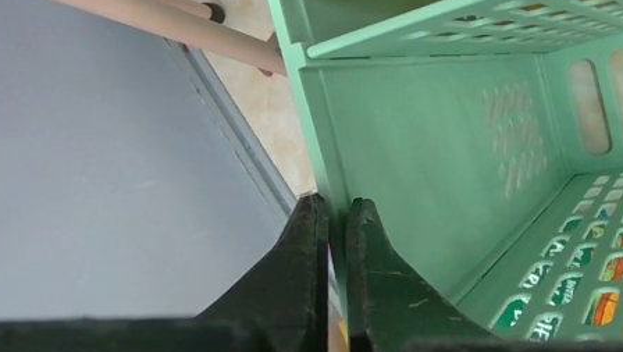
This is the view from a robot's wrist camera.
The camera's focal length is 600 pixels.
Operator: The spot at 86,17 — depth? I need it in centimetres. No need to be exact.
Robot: 55
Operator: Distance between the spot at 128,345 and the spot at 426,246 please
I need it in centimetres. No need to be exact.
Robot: 16
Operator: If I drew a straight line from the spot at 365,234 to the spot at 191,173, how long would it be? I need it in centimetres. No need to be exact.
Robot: 43
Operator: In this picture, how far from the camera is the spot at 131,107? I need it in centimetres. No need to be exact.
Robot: 52
